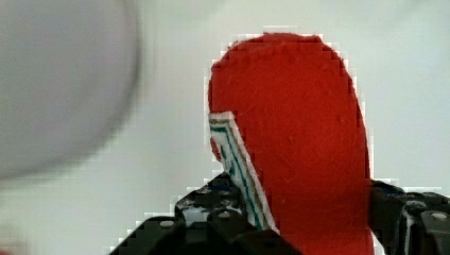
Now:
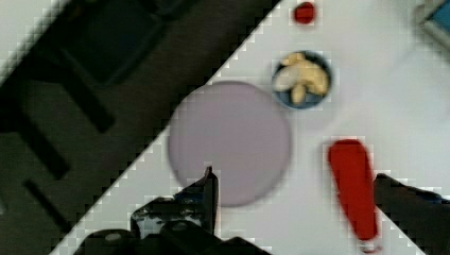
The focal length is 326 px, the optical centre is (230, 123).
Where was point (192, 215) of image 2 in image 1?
on the gripper
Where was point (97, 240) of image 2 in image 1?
on the gripper
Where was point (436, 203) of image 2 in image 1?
on the gripper
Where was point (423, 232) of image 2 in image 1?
on the gripper
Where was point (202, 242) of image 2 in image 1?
on the gripper
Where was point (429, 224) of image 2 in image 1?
on the gripper
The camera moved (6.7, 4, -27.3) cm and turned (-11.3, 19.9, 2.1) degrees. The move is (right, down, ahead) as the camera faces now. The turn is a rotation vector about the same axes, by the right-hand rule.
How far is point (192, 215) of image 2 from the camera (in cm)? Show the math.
Same point in image 1: it moves with the camera, so can't triangulate
Depth ≈ 11.2 cm
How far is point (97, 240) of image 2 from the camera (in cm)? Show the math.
Same point in image 1: it moves with the camera, so can't triangulate
Depth ≈ 9.3 cm
